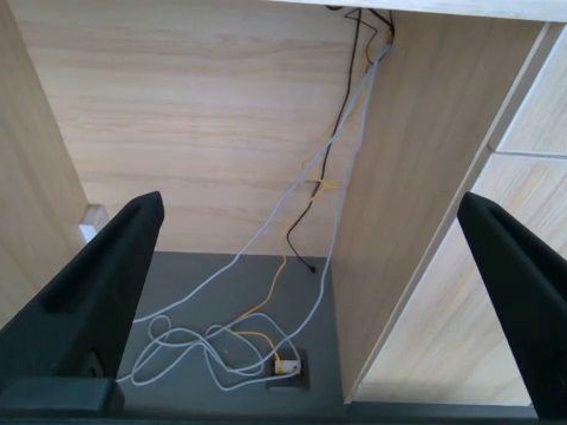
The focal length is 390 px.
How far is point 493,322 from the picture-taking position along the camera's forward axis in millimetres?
627

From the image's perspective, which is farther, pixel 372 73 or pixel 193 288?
pixel 193 288

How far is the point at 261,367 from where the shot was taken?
102.5 cm

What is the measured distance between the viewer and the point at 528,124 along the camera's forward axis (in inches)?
14.63

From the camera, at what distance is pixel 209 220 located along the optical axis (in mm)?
1153

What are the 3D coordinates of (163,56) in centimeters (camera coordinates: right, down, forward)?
(-24.5, -31.9, 82.1)

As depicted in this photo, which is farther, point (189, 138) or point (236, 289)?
point (236, 289)

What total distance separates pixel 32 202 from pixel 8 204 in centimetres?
7.1

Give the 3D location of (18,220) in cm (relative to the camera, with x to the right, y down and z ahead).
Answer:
(-52.8, 1.6, 79.5)

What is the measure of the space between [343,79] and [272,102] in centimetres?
16.1

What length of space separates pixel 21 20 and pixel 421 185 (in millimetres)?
805

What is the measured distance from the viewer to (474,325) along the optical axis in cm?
63.6

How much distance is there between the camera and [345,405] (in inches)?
38.21

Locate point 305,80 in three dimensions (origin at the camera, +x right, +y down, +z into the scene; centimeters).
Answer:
(4.7, -27.8, 85.0)

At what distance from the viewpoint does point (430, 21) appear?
57.9 cm

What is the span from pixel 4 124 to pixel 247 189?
0.542 meters

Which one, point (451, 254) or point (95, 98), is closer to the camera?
point (451, 254)

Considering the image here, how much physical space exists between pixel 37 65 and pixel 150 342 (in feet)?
2.324

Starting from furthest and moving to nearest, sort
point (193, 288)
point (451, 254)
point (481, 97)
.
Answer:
point (193, 288) → point (451, 254) → point (481, 97)

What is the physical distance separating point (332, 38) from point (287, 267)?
26.43 inches

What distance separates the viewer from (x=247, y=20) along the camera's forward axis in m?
0.772

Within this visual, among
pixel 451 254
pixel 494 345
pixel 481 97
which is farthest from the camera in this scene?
pixel 494 345

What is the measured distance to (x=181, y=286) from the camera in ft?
3.801
